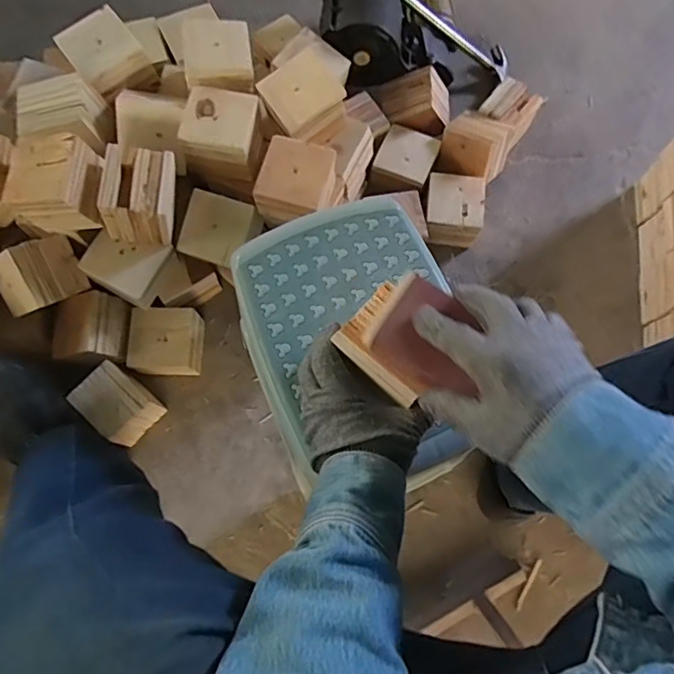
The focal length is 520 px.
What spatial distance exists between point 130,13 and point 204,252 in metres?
0.720

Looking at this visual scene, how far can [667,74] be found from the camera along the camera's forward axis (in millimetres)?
1033

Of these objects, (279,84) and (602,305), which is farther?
(602,305)

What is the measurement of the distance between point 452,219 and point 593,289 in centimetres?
28.4

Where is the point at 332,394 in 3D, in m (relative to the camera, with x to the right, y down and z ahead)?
(-0.004, 0.050, 0.452)

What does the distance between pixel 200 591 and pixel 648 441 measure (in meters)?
0.312

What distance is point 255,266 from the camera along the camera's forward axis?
58.5cm

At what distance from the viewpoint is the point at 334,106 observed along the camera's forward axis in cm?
72.7

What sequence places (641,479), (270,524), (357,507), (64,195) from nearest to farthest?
(641,479), (357,507), (64,195), (270,524)

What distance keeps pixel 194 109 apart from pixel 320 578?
639mm

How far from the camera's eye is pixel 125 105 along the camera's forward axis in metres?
0.715

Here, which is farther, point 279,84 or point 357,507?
point 279,84

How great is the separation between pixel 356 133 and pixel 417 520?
1.950 ft

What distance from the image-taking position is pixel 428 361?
424 mm

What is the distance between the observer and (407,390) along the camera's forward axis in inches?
17.79

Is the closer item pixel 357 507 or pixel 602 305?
pixel 357 507

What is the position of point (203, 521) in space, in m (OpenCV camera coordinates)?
(-0.203, 0.282, 0.797)

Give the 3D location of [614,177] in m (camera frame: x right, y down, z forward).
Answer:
(0.519, -0.299, 0.979)

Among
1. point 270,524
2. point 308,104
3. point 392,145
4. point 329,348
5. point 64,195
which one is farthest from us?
point 392,145

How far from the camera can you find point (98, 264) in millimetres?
750

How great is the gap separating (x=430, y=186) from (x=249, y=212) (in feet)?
1.026

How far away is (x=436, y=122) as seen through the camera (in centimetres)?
91.3

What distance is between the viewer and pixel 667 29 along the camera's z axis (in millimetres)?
1102
